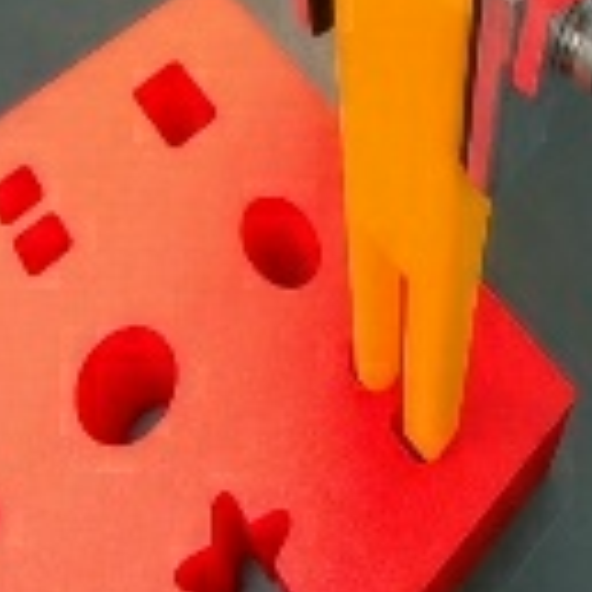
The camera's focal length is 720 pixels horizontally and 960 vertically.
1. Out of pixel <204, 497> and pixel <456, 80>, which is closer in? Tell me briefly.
Pixel <456, 80> is closer.
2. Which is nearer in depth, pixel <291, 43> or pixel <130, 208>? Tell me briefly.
pixel <130, 208>
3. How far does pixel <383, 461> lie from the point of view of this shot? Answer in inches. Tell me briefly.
Close to 9.7 in.
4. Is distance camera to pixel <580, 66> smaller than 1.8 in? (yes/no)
No.
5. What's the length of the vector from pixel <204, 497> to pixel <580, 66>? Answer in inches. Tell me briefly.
Roughly 7.0 in.
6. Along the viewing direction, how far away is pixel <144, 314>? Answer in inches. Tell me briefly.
10.9 in, roughly.
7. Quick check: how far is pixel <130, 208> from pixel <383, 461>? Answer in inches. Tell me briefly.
About 5.1 in apart.
